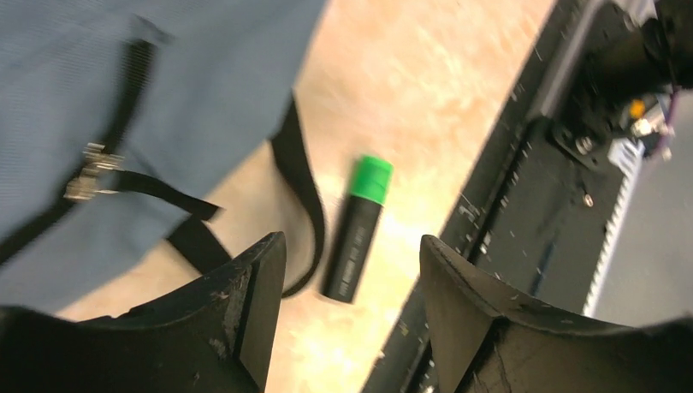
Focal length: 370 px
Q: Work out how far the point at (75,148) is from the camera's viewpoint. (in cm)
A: 15.6 centimeters.
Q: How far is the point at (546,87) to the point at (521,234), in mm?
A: I'd say 159 millimeters.
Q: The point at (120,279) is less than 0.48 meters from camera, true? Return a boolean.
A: True
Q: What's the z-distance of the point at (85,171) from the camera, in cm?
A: That's 16.0 centimeters.
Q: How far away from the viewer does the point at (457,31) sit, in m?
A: The depth is 0.337 meters.
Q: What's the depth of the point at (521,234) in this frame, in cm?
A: Depth: 31.9 centimeters.
